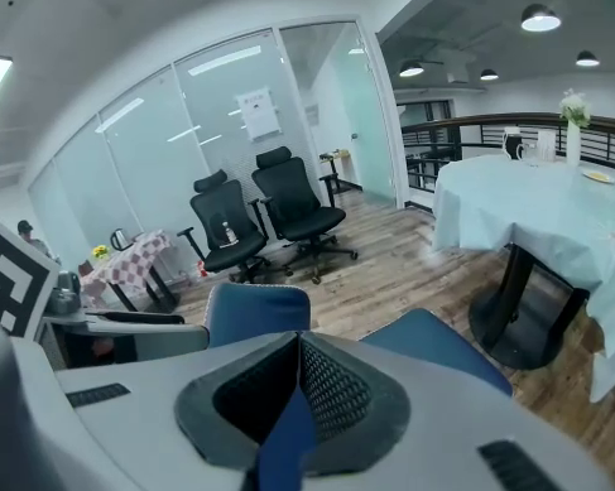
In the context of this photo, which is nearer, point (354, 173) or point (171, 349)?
point (171, 349)

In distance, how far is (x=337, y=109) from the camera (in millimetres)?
2820

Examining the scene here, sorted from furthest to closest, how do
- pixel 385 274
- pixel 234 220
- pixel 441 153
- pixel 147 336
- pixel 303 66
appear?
pixel 441 153 > pixel 303 66 > pixel 234 220 > pixel 385 274 > pixel 147 336

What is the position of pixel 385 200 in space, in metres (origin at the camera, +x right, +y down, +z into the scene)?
(1.100, -0.630, 2.519)

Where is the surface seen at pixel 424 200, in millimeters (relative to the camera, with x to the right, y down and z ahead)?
(1440, -544, 2089)

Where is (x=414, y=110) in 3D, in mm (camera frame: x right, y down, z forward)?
(3204, -3940, 4449)

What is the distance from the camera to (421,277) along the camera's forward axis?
47.67 inches

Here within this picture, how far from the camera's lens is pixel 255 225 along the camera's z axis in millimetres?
1747

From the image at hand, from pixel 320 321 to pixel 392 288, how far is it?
52.5cm

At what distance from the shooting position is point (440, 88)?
149.17 inches

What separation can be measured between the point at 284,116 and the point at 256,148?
429mm

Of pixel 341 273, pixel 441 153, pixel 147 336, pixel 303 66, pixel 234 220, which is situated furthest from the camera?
pixel 441 153

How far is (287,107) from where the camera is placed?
5.360 ft

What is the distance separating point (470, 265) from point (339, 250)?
1030 millimetres

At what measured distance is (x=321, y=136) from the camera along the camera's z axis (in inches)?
161.31

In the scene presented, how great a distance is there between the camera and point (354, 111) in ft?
7.636

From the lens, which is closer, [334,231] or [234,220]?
[234,220]

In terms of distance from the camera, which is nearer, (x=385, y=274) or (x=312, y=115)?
(x=385, y=274)

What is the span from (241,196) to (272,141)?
63.3 cm

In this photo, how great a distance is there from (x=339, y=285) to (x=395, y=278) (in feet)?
1.364

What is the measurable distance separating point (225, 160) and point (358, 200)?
2128mm

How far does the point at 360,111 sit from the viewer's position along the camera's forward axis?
7.169 feet

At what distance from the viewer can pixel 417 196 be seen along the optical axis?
2224 mm
